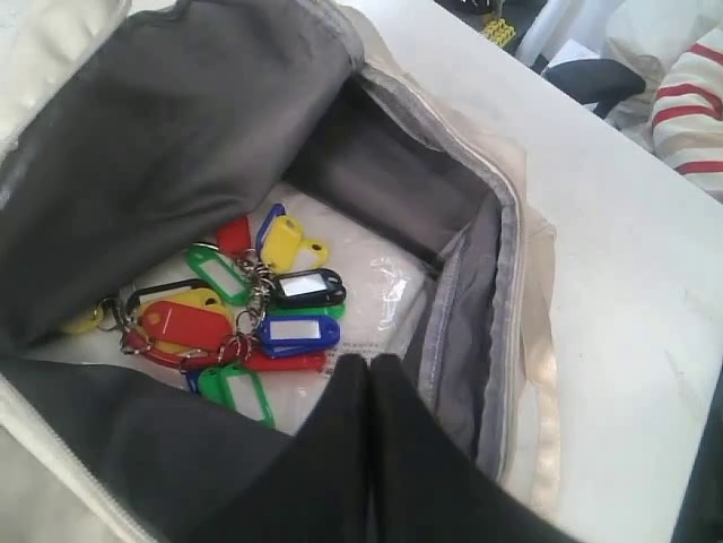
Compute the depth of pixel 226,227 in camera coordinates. 34 cm
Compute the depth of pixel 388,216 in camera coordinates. 40 cm
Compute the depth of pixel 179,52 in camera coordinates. 35 cm
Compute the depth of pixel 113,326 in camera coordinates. 29 cm
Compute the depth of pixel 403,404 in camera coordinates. 9 cm
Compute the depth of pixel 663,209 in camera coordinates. 66 cm
